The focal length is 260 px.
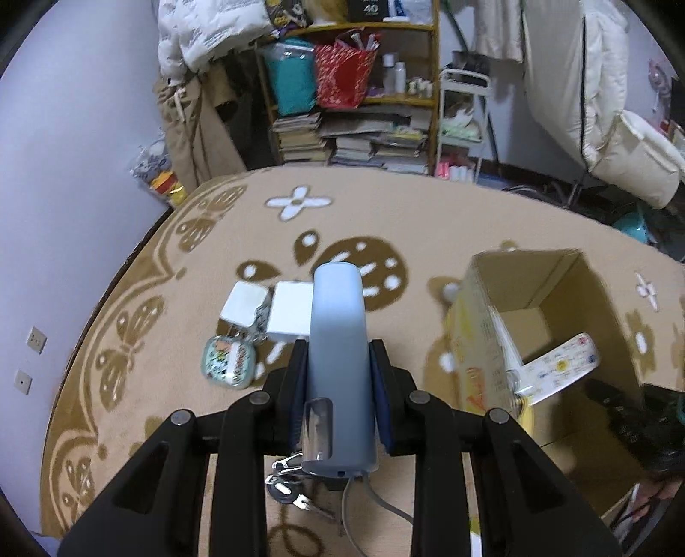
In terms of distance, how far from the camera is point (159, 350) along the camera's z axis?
0.919 feet

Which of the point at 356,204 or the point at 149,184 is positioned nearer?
the point at 356,204

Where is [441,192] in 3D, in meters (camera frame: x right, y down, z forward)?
(0.181, -0.156, 0.427)

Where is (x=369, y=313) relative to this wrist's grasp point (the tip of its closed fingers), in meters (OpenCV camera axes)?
(0.035, 0.003, 0.166)

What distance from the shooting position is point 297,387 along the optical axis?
0.287 ft

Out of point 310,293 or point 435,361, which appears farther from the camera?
point 310,293

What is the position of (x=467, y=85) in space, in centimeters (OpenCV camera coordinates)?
(47.2, -71.5, 68.5)

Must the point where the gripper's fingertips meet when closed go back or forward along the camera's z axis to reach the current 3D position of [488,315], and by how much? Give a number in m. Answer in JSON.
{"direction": "forward", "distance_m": 0.038}

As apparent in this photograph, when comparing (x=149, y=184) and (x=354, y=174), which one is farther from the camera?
(x=149, y=184)

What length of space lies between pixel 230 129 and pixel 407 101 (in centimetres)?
79.7

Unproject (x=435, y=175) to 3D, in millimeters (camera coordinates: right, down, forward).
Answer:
(427, -467, 1055)

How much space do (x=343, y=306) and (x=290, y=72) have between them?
101.7 centimetres

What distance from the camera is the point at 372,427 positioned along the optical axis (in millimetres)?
92

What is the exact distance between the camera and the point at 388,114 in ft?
3.169

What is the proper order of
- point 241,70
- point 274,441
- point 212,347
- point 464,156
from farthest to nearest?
point 464,156, point 241,70, point 212,347, point 274,441

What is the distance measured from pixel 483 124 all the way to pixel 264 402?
1.412m

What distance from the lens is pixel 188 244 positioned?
0.415m

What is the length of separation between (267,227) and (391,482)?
1.232 feet

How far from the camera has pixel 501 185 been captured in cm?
113.9

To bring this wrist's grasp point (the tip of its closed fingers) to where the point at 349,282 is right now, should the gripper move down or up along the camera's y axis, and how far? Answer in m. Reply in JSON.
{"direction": "up", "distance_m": 0.033}

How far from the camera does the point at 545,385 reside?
0.580ft

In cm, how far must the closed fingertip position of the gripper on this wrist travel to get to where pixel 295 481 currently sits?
16.2

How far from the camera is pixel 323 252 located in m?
0.352

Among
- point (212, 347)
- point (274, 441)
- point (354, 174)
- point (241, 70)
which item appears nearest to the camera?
point (274, 441)

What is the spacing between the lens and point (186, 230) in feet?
1.463

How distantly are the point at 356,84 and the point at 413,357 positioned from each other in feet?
3.020

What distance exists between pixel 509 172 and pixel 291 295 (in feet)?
4.732
